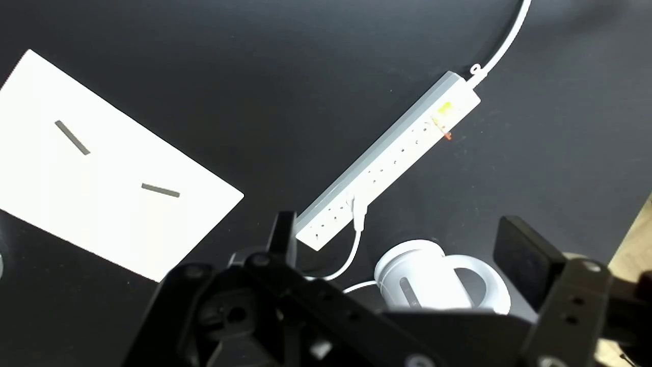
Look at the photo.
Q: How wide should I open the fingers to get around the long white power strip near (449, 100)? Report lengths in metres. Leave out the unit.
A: 0.063
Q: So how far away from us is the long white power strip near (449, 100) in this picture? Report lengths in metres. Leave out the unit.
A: 0.501
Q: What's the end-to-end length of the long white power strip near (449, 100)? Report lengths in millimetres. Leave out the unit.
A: 336
